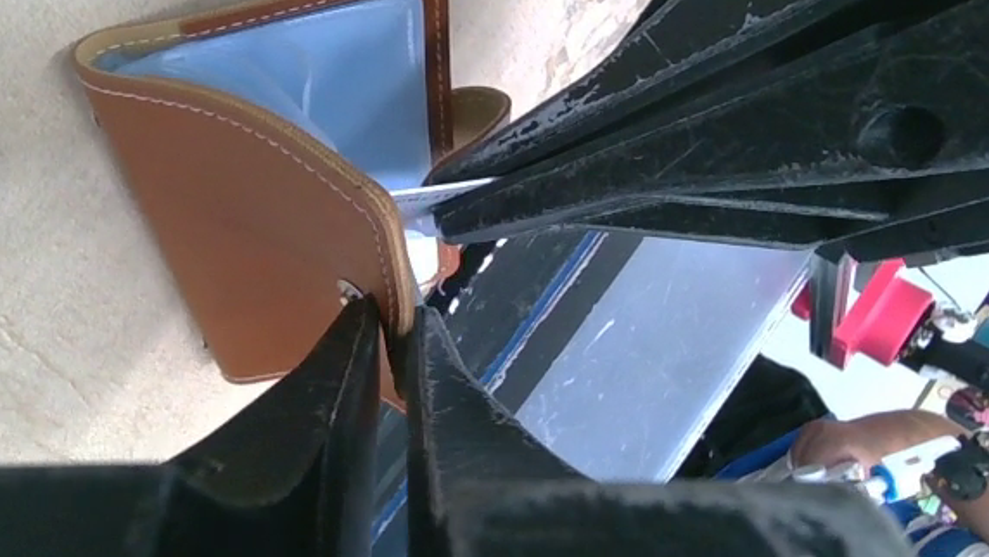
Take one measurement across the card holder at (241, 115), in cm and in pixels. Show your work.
True size ≈ 7.4 cm
Opposite edges: (152, 229), (450, 90)
Size in pixels = √((450 - 152)² + (229 - 90)²) = 329 px
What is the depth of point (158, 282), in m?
0.183
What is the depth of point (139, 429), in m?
0.202
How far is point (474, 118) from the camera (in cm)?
19.2
